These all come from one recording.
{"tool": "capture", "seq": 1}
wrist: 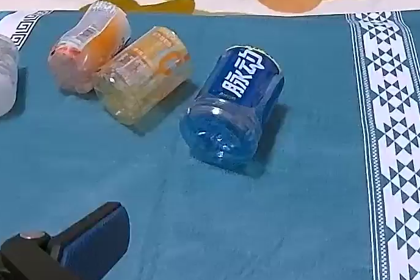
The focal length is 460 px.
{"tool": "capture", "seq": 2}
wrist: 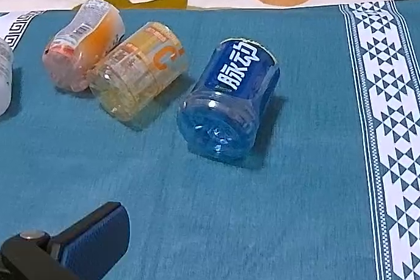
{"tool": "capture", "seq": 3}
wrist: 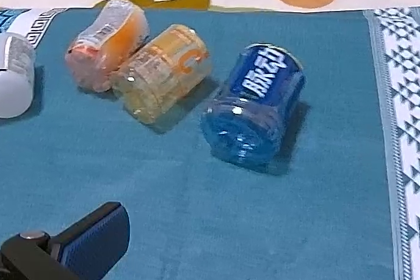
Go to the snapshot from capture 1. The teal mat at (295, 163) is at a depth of 14.8 in.
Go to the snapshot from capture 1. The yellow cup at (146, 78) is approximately 2.2 in in width.
